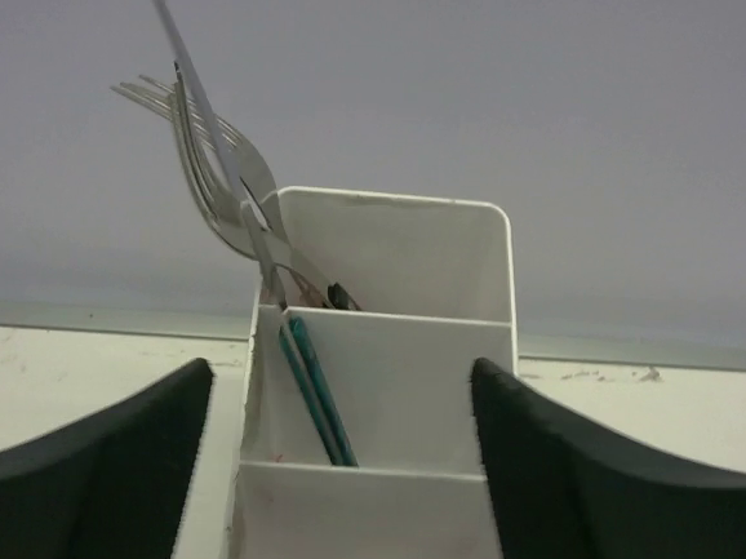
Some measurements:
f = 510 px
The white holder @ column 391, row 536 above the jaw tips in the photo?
No.
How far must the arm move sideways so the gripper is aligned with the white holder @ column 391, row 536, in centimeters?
2 centimeters right or so.
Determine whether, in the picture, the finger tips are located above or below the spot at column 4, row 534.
In the picture, the finger tips are above the spot at column 4, row 534.
